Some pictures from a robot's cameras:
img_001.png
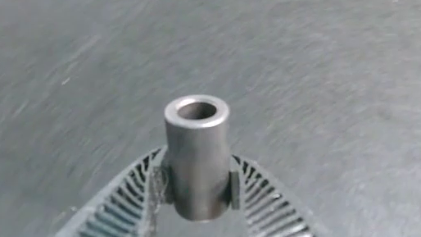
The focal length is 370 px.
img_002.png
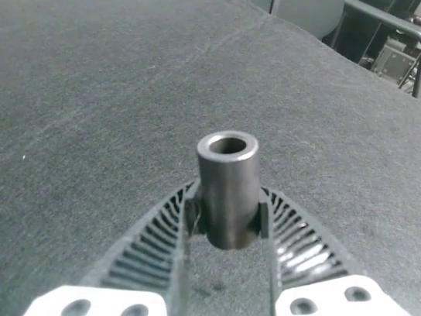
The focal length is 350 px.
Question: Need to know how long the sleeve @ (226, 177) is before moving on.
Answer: 0.040 m

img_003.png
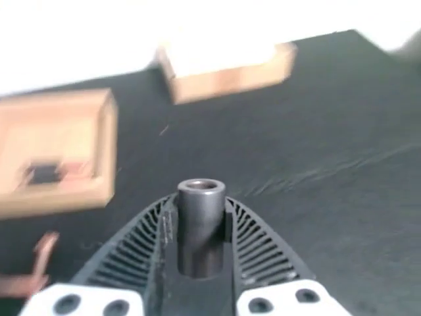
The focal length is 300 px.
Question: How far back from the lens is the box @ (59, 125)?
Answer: 0.424 m

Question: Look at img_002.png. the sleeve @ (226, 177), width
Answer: 0.019 m

